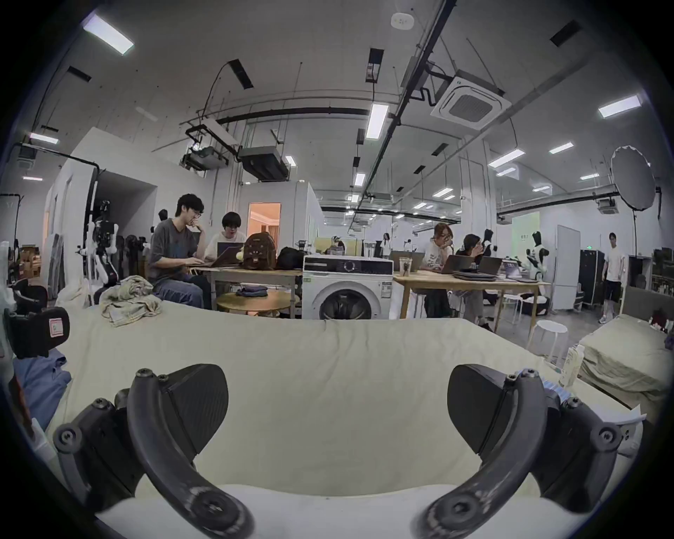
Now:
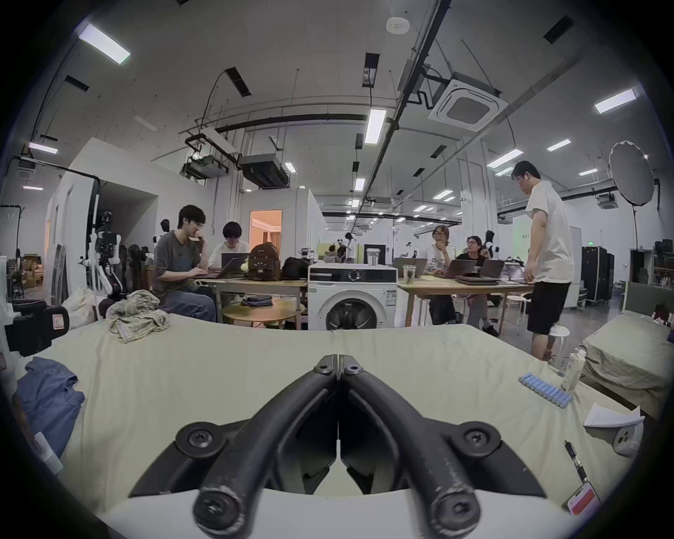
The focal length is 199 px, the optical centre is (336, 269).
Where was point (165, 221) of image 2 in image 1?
[163, 211]
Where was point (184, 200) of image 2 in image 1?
[183, 190]
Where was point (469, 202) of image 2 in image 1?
[469, 201]
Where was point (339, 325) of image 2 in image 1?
[334, 317]
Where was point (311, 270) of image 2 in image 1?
[306, 259]
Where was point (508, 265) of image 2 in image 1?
[506, 262]
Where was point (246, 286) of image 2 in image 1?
[241, 275]
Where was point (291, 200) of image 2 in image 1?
[290, 193]
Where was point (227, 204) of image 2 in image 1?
[226, 195]
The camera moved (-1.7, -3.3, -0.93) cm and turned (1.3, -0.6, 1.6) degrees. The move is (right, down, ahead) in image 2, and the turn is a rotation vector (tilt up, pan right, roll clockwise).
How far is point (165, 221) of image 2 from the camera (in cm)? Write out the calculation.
In image 1: (163, 211)
Lens distortion: too large to triangulate
Depth: about 270.4 cm
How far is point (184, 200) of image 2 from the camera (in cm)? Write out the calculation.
In image 1: (183, 190)
Lens distortion: too large to triangulate
Depth: about 424.5 cm
